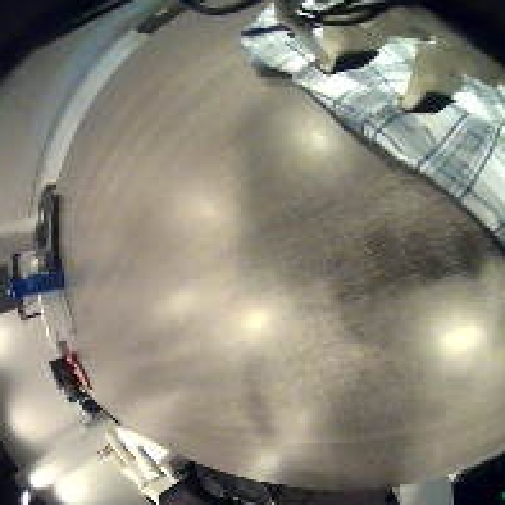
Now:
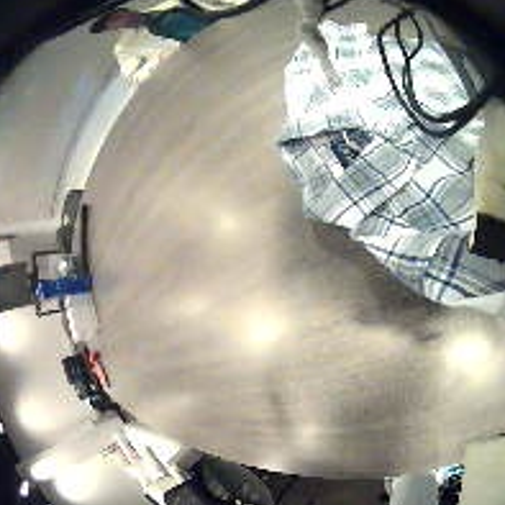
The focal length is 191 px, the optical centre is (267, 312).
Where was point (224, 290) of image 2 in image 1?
[193, 273]
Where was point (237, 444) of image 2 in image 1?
[223, 451]
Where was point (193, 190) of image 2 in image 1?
[159, 163]
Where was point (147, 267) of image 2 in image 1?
[114, 256]
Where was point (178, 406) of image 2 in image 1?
[158, 409]
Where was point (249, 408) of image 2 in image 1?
[233, 412]
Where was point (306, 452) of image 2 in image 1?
[301, 459]
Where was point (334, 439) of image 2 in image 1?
[334, 445]
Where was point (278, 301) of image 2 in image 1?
[258, 281]
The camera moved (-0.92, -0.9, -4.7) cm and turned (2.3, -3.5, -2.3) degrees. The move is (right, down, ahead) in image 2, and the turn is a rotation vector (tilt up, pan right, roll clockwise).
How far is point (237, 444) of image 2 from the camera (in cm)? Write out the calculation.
Match in image 1: (223, 451)
Lens distortion: too large to triangulate
Estimated depth ≈ 32.0 cm
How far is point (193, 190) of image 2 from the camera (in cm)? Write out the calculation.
Match in image 1: (159, 163)
Lens distortion: too large to triangulate
Estimated depth ≈ 25.7 cm
